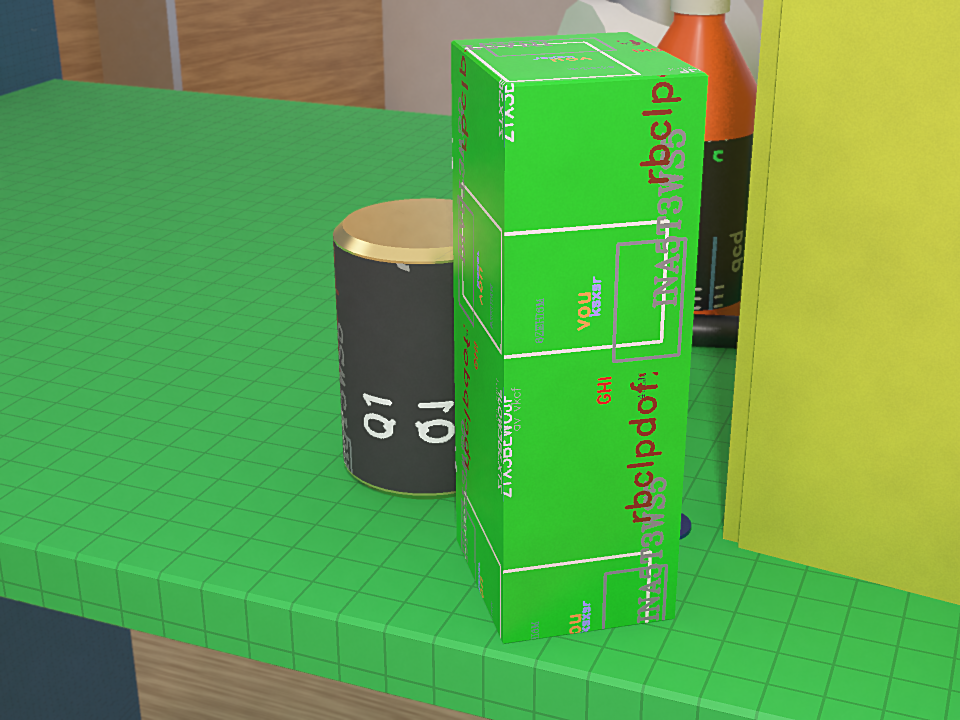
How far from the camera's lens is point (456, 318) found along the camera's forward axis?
0.506 m

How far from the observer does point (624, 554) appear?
48.1cm

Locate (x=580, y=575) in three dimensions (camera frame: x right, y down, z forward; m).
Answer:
(0.035, 0.074, 0.480)

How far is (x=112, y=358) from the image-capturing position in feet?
2.349

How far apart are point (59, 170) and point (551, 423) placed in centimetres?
70.0

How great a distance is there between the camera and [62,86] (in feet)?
4.303

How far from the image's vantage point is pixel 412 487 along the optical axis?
0.572m

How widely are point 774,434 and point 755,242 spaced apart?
0.073 metres

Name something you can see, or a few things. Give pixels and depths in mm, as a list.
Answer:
- box (573, 323): 441 mm

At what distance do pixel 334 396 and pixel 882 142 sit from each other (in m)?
0.307

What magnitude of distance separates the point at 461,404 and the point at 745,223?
0.276m

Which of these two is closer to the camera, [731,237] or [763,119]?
[763,119]

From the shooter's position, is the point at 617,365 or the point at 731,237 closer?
the point at 617,365

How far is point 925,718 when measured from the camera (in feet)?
1.463

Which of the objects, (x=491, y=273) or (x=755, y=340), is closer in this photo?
(x=491, y=273)

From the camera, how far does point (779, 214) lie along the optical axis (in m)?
0.486

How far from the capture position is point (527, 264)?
429 mm

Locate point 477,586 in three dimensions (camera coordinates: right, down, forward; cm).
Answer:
(-0.1, 8.4, 51.8)
